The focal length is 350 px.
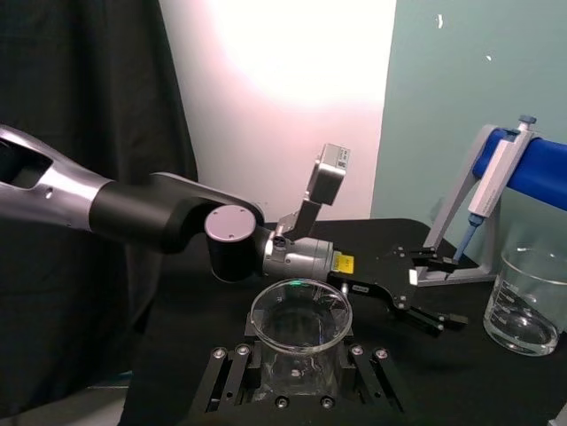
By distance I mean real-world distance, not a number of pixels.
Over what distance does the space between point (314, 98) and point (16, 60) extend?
0.707 meters

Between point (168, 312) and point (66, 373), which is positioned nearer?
point (168, 312)

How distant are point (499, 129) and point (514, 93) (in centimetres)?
14.5

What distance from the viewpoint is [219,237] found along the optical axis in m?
0.381

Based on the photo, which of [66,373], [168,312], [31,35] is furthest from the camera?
[66,373]

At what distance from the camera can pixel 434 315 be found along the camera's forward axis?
0.359 metres

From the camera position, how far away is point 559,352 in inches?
18.37

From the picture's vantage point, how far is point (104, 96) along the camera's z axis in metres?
0.731

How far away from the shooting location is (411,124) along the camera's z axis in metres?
0.909

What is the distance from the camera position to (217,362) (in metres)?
0.140

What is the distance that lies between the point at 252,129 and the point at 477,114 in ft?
1.969

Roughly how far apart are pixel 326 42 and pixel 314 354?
98.4 centimetres

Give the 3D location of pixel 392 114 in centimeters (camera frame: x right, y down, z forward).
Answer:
(32.1, -28.7, 100.9)

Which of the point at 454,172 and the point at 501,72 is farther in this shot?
the point at 454,172

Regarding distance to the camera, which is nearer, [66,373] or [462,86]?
[462,86]

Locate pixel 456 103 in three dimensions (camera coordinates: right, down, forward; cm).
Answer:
(37.0, -23.2, 73.1)

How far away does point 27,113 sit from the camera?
705mm

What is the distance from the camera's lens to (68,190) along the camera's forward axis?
375 mm

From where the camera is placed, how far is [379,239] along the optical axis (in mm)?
767

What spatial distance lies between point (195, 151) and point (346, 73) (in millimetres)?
502

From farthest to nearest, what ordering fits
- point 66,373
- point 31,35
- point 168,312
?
1. point 66,373
2. point 31,35
3. point 168,312

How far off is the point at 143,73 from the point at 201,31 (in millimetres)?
276

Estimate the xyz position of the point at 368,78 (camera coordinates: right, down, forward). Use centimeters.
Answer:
(25.4, -39.3, 101.6)
